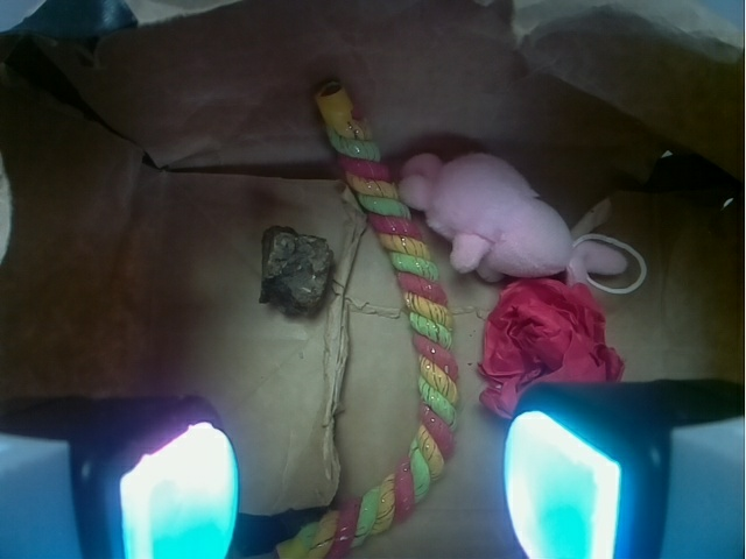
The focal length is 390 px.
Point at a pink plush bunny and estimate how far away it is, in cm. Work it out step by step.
Pixel: (474, 198)
Opposite edges: (472, 270), (535, 192)
Apparent size = √((535 - 472)² + (270 - 192)²) = 100 px
True size ≈ 4.3 cm
Depth = focal length × true size / apparent size = 390 × 4.3 / 100 = 16.8 cm
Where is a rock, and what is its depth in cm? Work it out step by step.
Pixel: (296, 261)
Opposite edges: (294, 315), (298, 235)
Apparent size = √((298 - 294)² + (315 - 235)²) = 80 px
True size ≈ 3.5 cm
Depth = focal length × true size / apparent size = 390 × 3.5 / 80 = 17.1 cm
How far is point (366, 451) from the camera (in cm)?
17.0
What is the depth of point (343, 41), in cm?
12.5
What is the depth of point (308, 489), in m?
0.159
